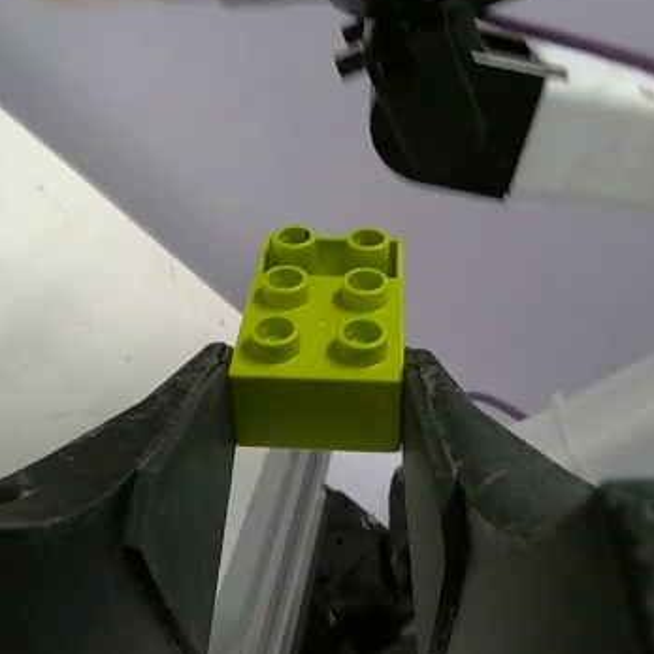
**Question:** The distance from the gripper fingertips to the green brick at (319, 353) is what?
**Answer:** 1.4 cm

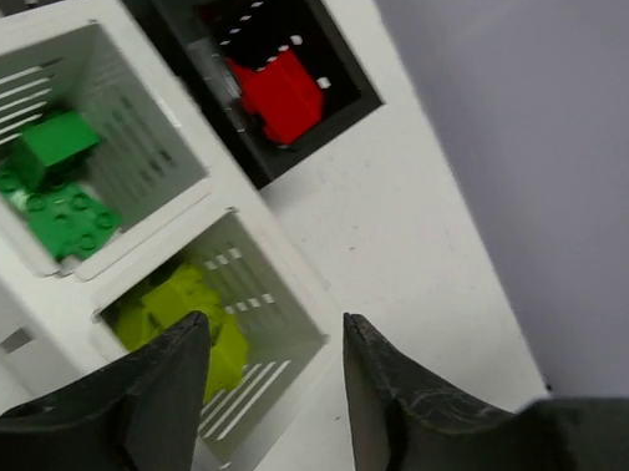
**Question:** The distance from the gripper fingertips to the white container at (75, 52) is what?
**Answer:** 14.6 cm

